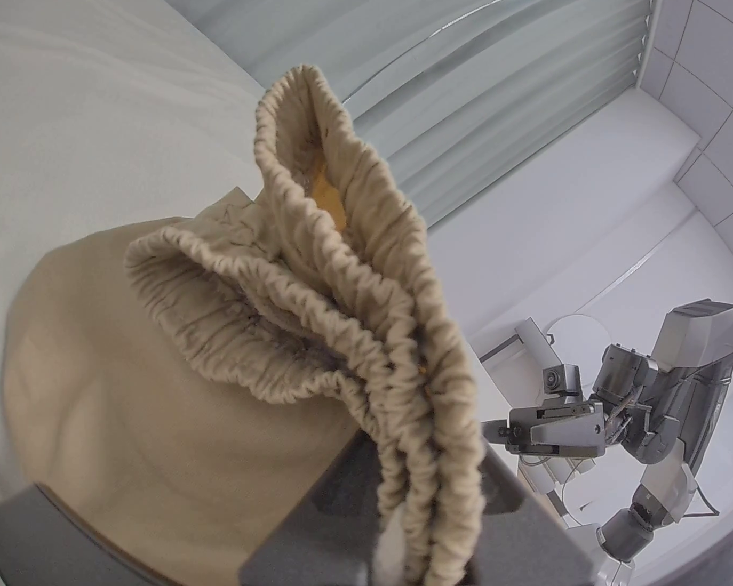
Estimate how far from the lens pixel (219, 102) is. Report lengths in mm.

About 460 millimetres.

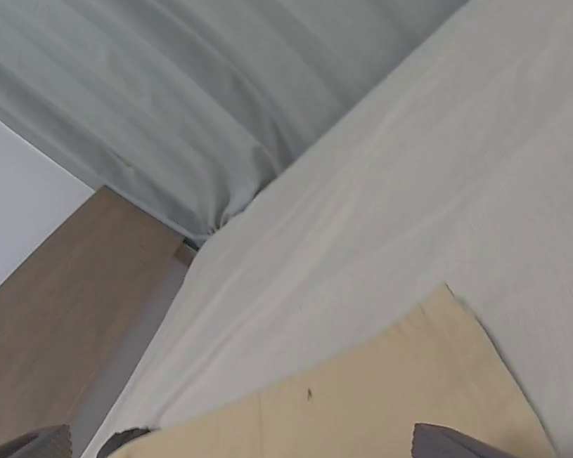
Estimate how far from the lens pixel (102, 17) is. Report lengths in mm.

About 937 millimetres.

